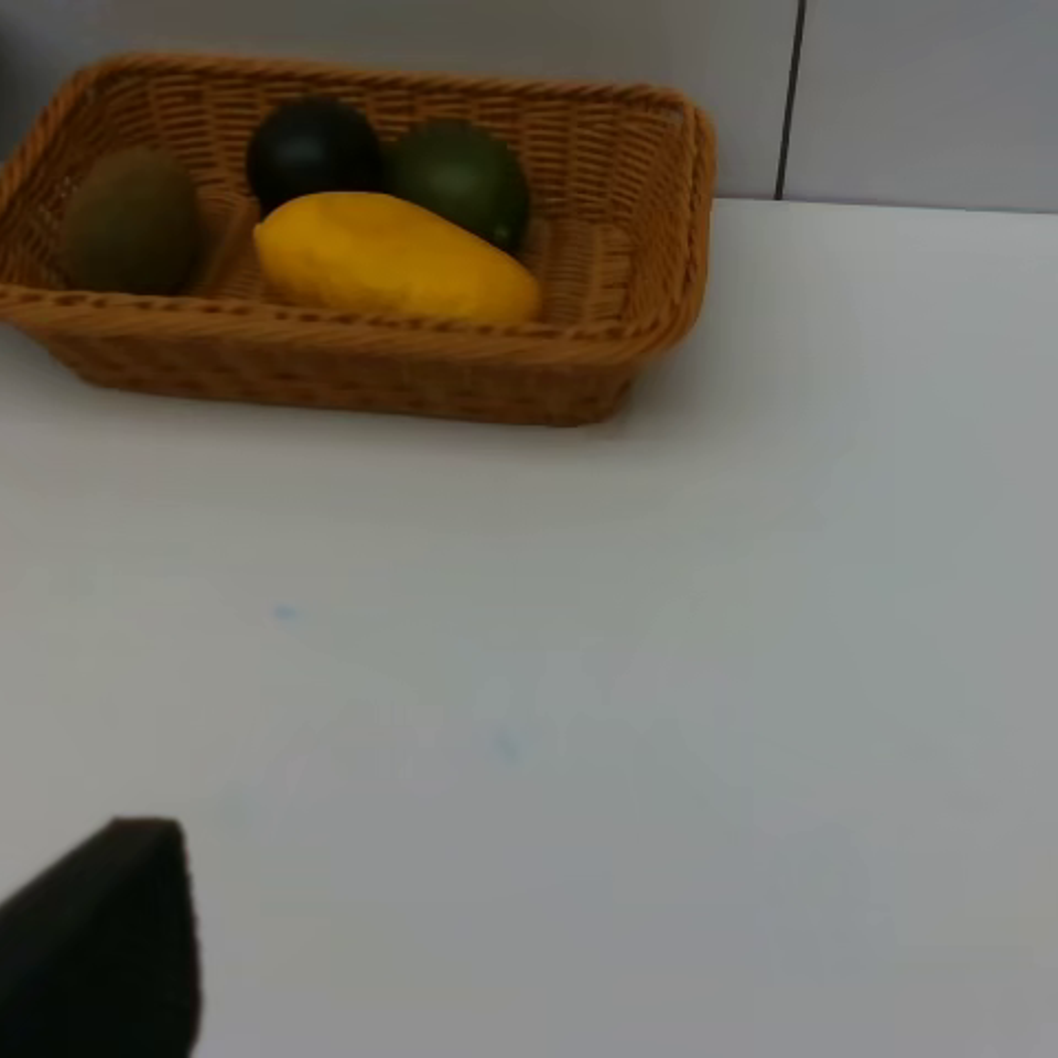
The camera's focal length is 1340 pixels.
**Question:** How much length does the yellow mango have? I need it in cm. Return JSON.
**Answer:** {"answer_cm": 11.0}

**Question:** Please give distance of the kiwi @ (135, 214) from the orange-tan wicker basket @ (620, 159). I need it in cm. Return JSON.
**Answer:** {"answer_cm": 22.4}

**Question:** Depth reading at the kiwi? I need it in cm. Return JSON.
**Answer:** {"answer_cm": 55.7}

